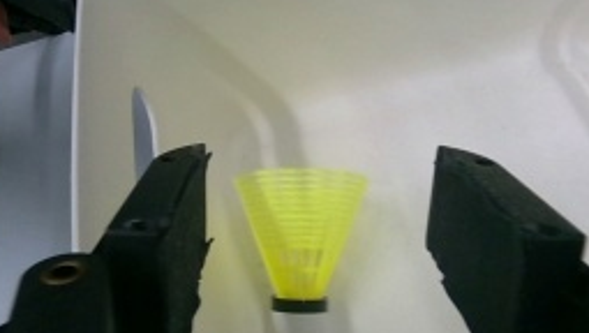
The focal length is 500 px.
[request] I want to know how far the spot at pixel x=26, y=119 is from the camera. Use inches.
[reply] It's about 13.1 inches away.
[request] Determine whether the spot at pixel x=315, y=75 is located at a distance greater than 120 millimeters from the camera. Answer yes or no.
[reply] yes
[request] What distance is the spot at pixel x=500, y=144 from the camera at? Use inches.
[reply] I'd say 11.0 inches.
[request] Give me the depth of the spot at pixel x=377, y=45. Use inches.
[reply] The depth is 11.1 inches.
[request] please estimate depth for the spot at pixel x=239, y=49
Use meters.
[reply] The camera is 0.259 meters from the spot at pixel x=239, y=49.
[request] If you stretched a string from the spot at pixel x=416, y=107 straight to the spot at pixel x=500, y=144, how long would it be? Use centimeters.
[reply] 5.0 centimeters or so.
